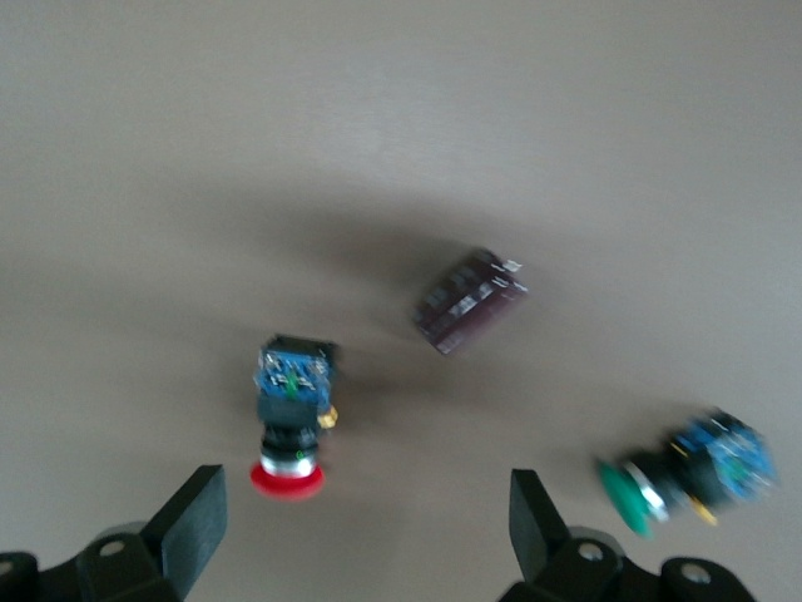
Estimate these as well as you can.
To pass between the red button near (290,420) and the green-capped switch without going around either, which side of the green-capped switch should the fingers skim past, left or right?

Left.

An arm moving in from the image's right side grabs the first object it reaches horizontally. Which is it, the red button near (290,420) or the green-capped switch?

The green-capped switch.

